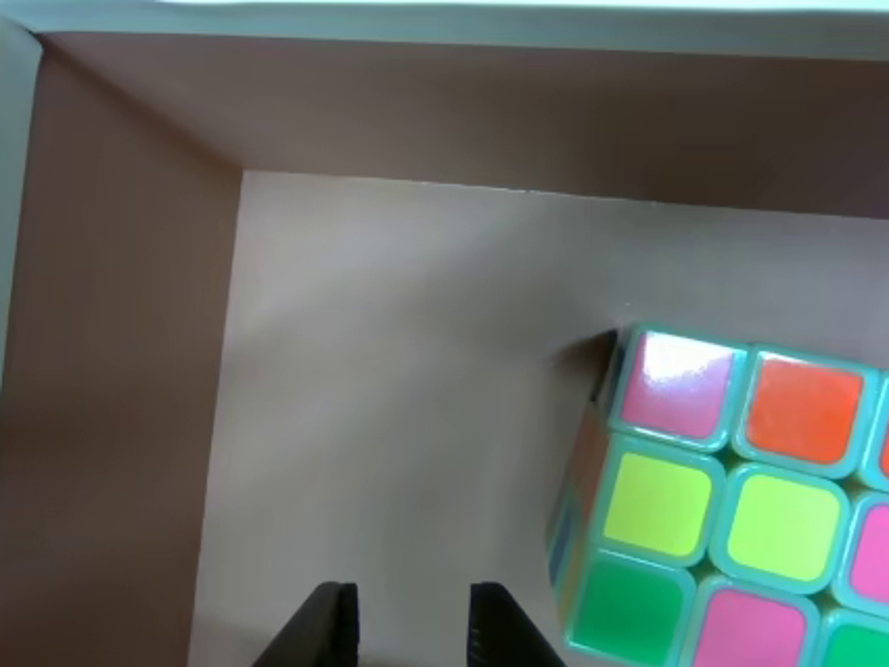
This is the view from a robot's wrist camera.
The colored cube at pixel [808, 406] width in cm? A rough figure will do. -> 2 cm
